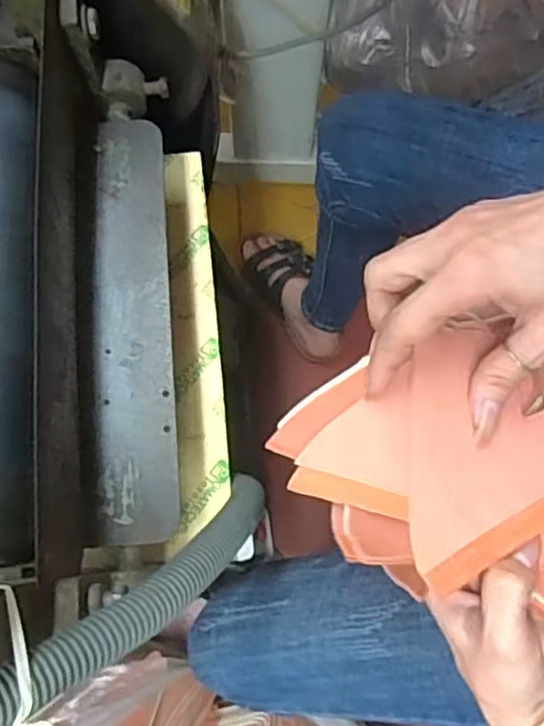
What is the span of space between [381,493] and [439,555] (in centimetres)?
3.7

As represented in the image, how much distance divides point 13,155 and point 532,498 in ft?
1.144

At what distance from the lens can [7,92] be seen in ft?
1.357

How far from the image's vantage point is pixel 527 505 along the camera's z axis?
33.2cm

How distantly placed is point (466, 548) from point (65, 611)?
0.633 ft

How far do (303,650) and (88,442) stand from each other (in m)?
0.205

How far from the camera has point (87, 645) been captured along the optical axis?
0.298m

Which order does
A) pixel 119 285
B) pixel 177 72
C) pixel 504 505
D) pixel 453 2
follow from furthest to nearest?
1. pixel 453 2
2. pixel 177 72
3. pixel 119 285
4. pixel 504 505

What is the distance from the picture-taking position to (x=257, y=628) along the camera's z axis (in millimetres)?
493

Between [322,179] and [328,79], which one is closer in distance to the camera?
[322,179]

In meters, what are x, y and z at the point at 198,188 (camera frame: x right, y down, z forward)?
(-0.063, -0.146, 0.570)

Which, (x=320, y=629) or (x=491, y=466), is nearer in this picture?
(x=491, y=466)

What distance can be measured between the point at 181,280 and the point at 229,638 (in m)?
0.274

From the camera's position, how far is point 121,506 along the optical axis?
42.3cm

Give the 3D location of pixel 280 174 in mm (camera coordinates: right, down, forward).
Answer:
(10, -284, 1030)

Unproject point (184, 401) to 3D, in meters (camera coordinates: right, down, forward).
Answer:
(-0.069, 0.030, 0.528)

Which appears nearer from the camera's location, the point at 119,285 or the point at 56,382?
the point at 56,382

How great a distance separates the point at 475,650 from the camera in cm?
33.5

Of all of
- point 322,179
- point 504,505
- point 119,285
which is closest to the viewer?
point 504,505

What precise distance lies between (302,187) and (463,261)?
0.849 metres

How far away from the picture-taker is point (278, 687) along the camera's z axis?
48.0cm

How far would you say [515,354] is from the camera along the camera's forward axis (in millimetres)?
321

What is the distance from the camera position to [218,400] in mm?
522
